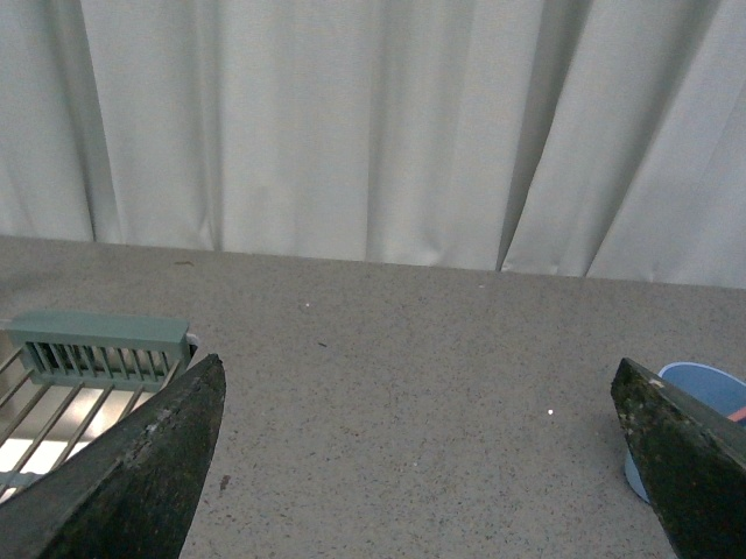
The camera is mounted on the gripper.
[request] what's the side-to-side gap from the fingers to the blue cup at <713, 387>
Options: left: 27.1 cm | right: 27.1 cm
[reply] right: 27.1 cm
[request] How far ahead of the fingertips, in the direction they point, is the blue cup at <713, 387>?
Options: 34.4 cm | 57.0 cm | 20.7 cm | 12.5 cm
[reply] 20.7 cm
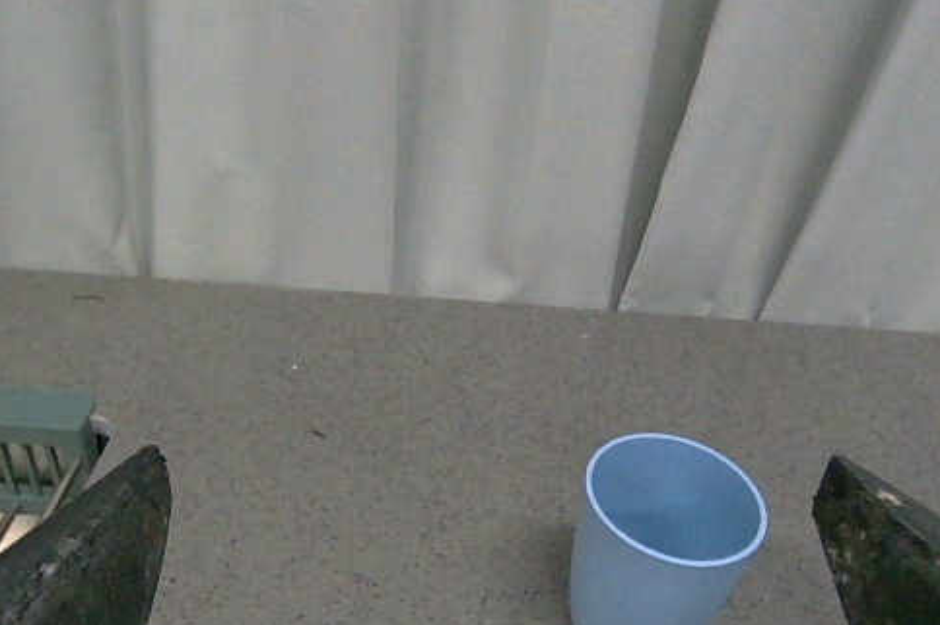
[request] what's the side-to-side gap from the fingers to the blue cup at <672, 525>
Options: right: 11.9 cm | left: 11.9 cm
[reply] right: 11.9 cm
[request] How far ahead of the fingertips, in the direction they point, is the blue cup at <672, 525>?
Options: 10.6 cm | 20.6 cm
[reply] 20.6 cm
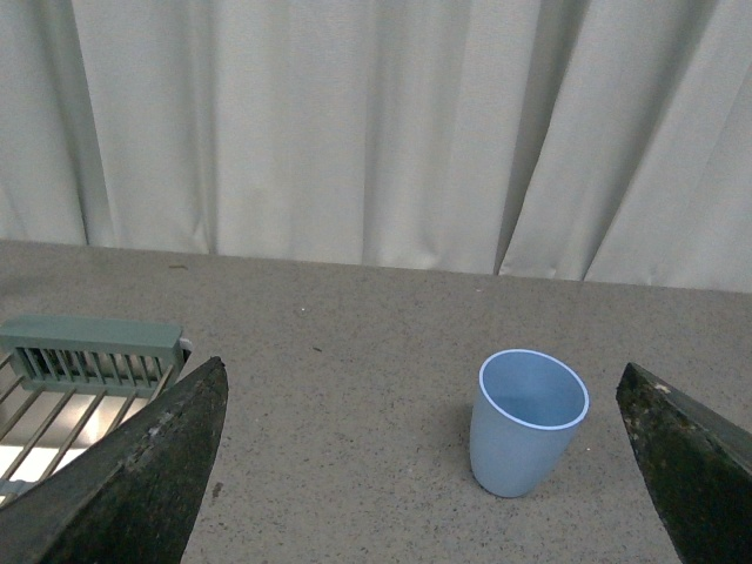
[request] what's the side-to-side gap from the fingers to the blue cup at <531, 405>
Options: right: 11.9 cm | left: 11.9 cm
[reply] right: 11.9 cm
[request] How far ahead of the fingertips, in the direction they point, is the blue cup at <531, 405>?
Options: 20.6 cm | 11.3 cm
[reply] 20.6 cm
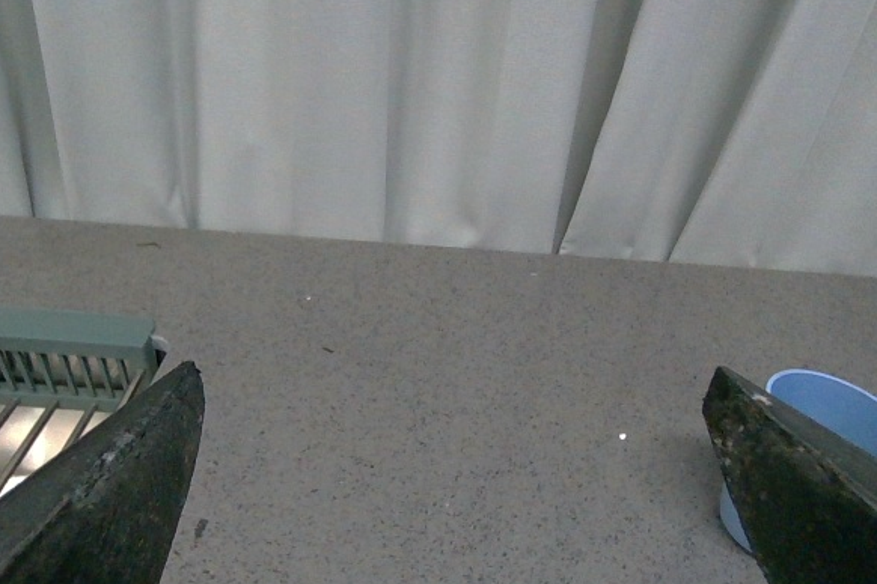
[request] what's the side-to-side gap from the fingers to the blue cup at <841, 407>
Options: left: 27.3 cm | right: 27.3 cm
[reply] right: 27.3 cm
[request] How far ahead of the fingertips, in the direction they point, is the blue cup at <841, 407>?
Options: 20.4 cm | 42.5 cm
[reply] 20.4 cm
